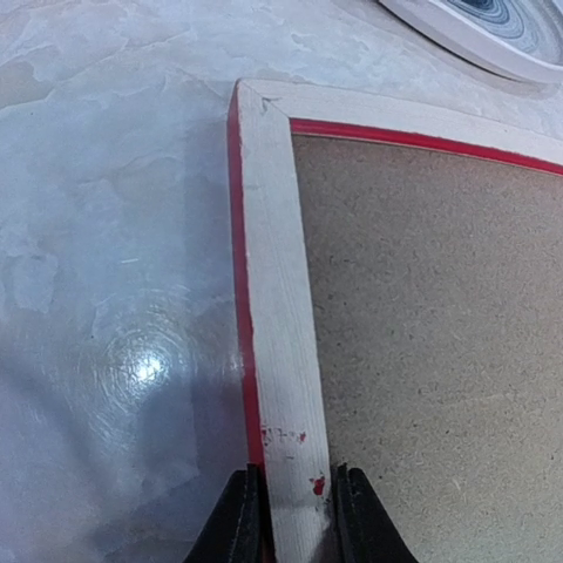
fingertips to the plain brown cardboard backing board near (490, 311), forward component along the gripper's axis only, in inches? About 1.9 inches.
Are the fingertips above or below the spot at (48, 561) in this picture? Above.
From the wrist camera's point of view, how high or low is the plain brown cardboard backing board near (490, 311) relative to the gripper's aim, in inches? 0.9 inches up.
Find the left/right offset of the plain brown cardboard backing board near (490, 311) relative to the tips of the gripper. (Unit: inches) 2.6 inches right.
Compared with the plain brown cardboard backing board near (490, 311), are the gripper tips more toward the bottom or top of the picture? Bottom.
